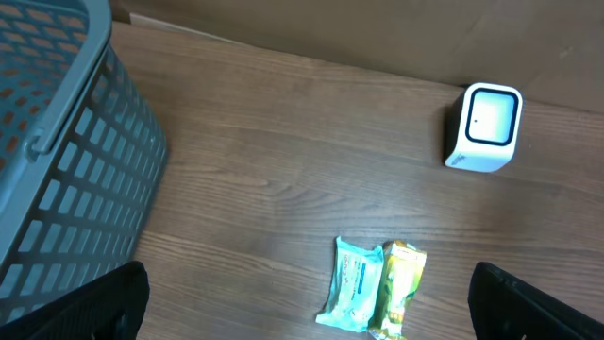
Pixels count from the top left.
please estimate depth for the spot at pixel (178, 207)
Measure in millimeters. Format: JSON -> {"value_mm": 502}
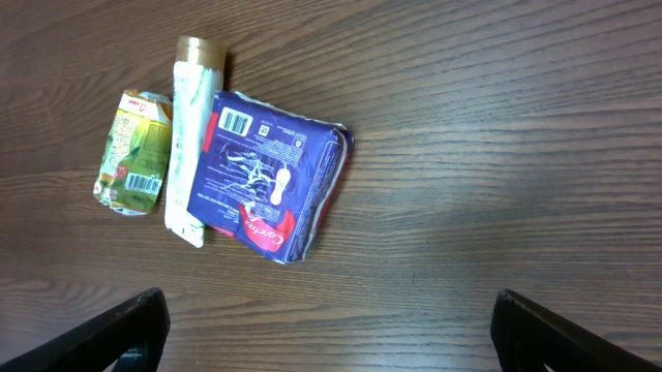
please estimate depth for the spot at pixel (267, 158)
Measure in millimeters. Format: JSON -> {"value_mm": 287}
